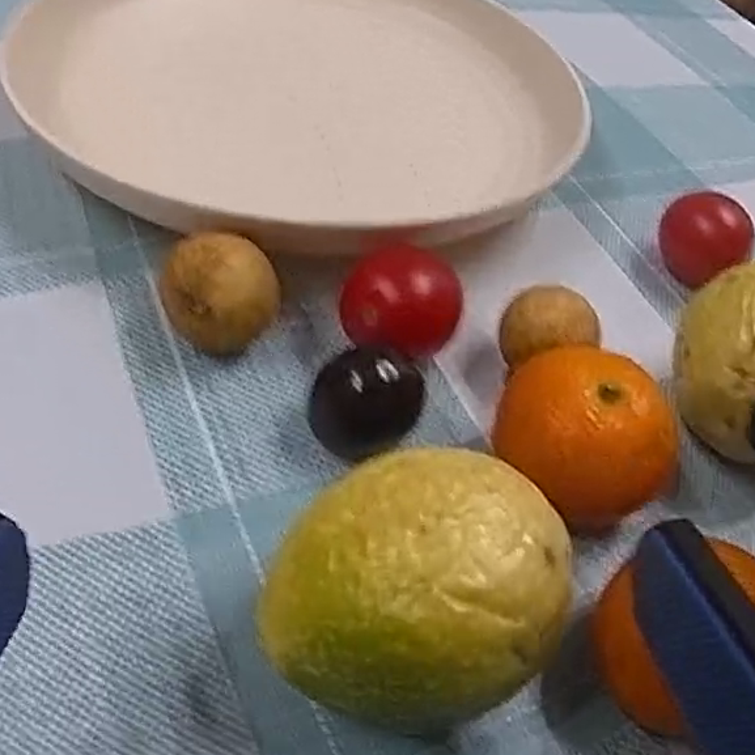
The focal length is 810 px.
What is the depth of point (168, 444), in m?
0.20
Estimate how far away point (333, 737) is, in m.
0.15
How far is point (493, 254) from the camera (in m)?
0.27
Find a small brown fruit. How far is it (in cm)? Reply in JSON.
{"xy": [216, 283], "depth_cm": 20.2}
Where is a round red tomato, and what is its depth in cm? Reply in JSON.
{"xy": [398, 300], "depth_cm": 20.8}
